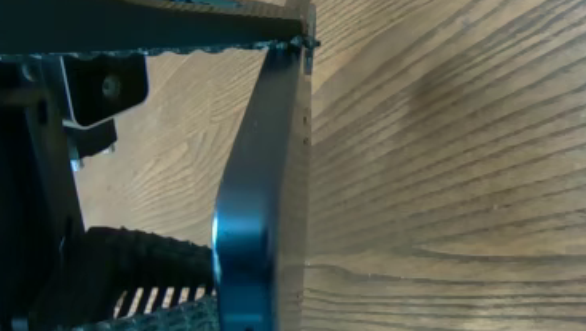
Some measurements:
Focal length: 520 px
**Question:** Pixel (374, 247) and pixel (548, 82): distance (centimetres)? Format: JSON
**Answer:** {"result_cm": 12.1}

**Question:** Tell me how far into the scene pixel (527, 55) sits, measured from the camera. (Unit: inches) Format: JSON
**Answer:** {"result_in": 8.3}

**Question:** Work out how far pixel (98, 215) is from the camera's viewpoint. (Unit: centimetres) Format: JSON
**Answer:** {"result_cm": 73.4}

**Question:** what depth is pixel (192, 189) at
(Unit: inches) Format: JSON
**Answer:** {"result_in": 18.9}

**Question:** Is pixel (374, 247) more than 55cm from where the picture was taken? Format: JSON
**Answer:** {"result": false}

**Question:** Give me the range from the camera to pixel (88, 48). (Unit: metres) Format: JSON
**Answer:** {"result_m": 0.108}

